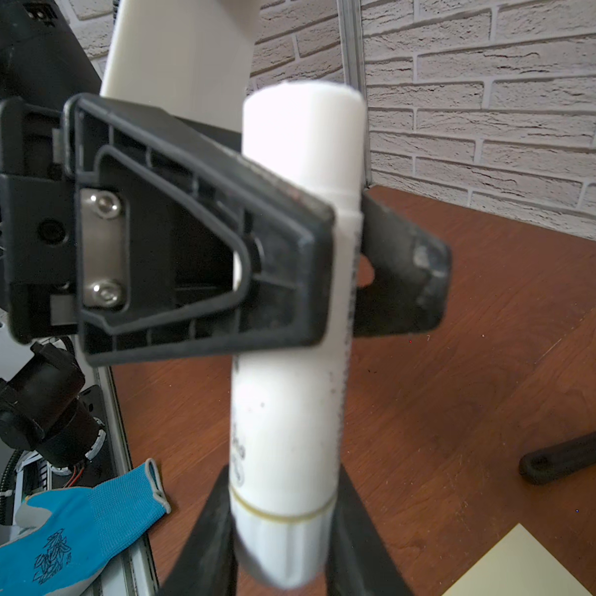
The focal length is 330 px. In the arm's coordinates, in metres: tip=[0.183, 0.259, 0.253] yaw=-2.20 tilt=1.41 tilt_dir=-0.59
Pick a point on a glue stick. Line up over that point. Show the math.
Glue stick: pixel (288, 412)
Where the gripper would land: (276, 481)
Offset right in the picture ≈ 0.013 m
Offset up in the picture ≈ -0.011 m (as if seen from straight overhead; perspective puts the point's pixel above the landing spot)
Picture right, in the arm's axes = (cos(yaw), sin(yaw)) = (cos(-2.20), sin(-2.20)) = (-0.589, -0.808)
Picture up, in the arm's axes = (-sin(yaw), cos(yaw)) = (0.808, -0.589)
Move = offset right × picture right + offset up × picture up = 0.013 × (-0.589, -0.808) + (-0.011) × (0.808, -0.589) = (-0.017, -0.004) m
Goal = tip + move = (0.183, 0.259) + (-0.017, -0.004) = (0.166, 0.255) m
Length of the move = √((-0.017)² + (-0.004)²) = 0.017 m
Lined up already (within 0.02 m)? 0.017 < 0.02, so yes
